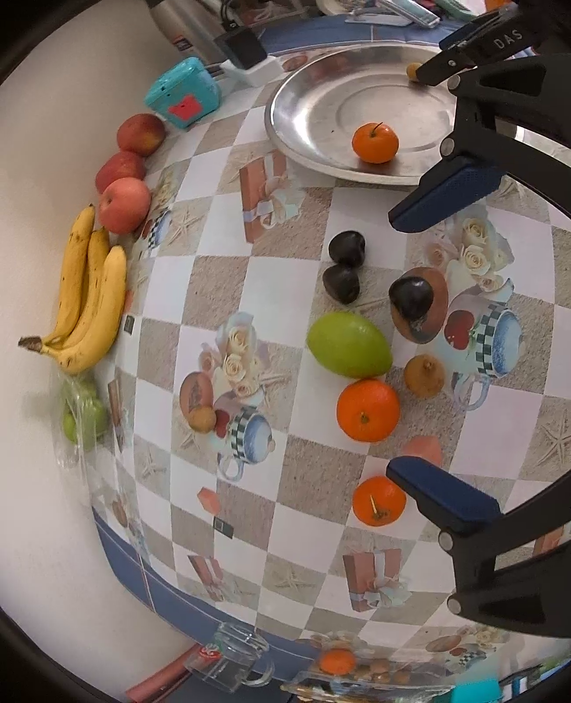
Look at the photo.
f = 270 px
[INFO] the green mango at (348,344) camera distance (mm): 153
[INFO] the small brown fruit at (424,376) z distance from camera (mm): 148
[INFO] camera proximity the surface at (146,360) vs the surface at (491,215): surface at (491,215)
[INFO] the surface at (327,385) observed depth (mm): 190
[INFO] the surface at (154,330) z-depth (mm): 243
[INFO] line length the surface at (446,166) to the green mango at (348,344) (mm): 108
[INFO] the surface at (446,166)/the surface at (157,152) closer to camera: surface at (446,166)
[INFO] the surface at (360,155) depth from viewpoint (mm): 169
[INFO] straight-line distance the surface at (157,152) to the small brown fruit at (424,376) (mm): 444
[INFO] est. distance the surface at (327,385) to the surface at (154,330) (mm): 184
